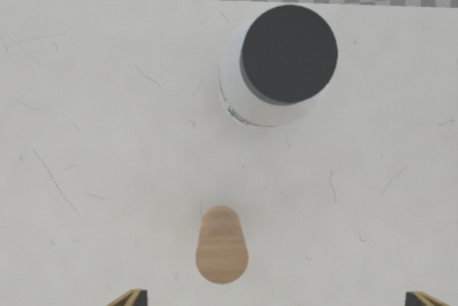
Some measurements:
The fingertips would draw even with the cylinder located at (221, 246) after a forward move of 48mm.
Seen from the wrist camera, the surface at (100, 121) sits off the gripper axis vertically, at 41mm up.
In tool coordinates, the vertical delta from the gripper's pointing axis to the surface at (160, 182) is 7mm up.
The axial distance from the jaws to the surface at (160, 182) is 104mm.
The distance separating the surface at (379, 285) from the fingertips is 138mm.
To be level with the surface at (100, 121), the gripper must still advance 107mm.
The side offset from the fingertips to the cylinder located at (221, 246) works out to 18mm to the left.
